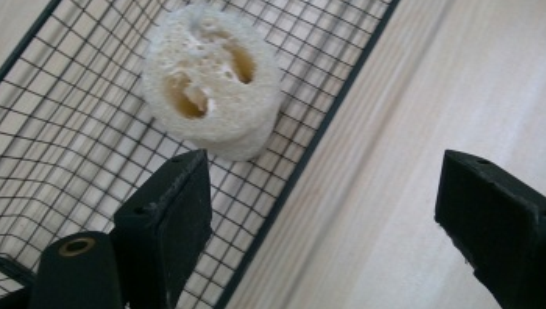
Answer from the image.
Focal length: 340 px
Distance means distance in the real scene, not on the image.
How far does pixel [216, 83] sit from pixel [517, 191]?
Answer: about 12.2 cm
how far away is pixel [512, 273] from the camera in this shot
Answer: about 6.7 cm
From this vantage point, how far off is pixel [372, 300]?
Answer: about 20.8 cm
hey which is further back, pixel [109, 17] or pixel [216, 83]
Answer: pixel [109, 17]
